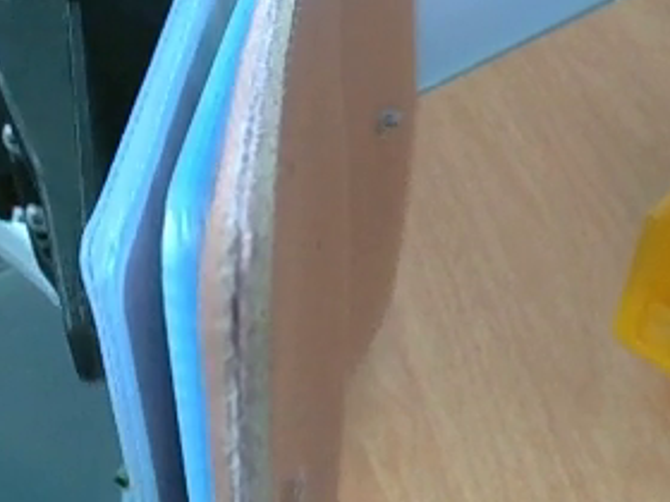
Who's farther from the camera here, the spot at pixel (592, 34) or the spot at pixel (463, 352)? the spot at pixel (592, 34)
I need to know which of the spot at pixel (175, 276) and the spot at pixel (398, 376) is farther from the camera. the spot at pixel (398, 376)
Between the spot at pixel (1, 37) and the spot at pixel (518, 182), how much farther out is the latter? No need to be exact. around 43 cm
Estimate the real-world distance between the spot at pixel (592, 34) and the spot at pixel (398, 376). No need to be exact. around 30 cm
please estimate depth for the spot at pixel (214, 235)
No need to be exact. around 7 cm
